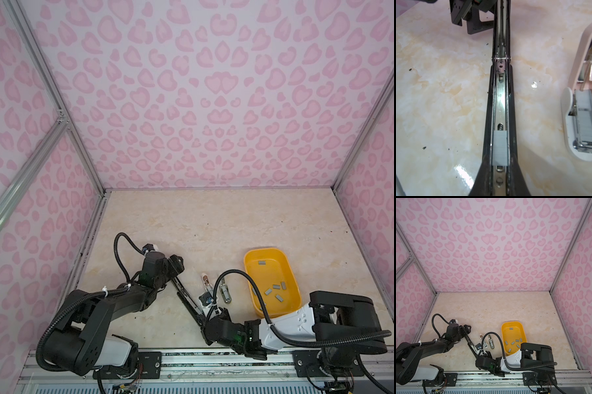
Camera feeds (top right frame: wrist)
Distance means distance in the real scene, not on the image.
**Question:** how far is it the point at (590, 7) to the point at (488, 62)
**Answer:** They're about 202 mm apart.

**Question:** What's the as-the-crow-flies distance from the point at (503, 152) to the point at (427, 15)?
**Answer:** Looks like 369 mm.

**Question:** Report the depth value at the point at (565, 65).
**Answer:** Looks like 148 mm.

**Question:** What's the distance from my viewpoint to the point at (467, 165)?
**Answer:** Roughly 122 mm from the viewpoint.

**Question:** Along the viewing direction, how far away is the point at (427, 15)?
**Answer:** It's about 297 mm away.

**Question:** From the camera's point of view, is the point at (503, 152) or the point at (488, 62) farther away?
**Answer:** The point at (488, 62) is the farther one.

